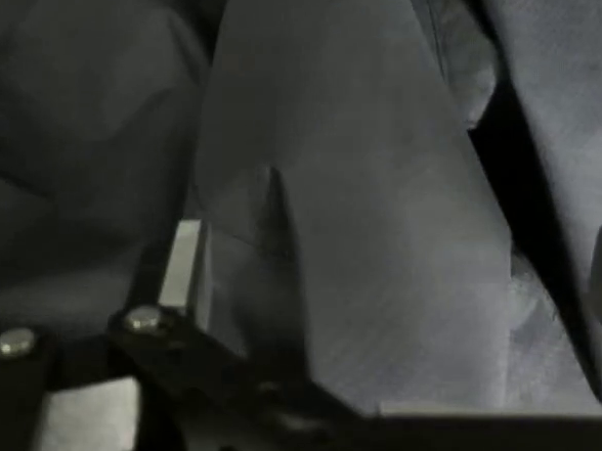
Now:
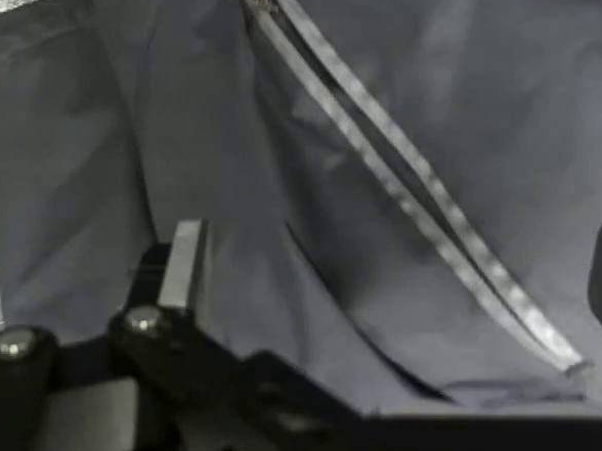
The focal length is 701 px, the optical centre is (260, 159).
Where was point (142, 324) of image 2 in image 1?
on the gripper
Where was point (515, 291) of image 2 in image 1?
out of view
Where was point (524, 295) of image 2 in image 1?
out of view
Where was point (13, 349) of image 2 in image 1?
on the gripper
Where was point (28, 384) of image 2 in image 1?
on the gripper
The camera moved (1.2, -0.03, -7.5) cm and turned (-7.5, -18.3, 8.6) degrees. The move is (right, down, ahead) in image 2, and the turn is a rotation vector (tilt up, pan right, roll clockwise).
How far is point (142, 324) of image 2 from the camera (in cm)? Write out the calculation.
In image 1: it moves with the camera, so can't triangulate
Depth by eye ≈ 11.0 cm
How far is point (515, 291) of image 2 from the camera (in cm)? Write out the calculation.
In image 1: out of view, so can't triangulate
Depth by eye ≈ 23.0 cm
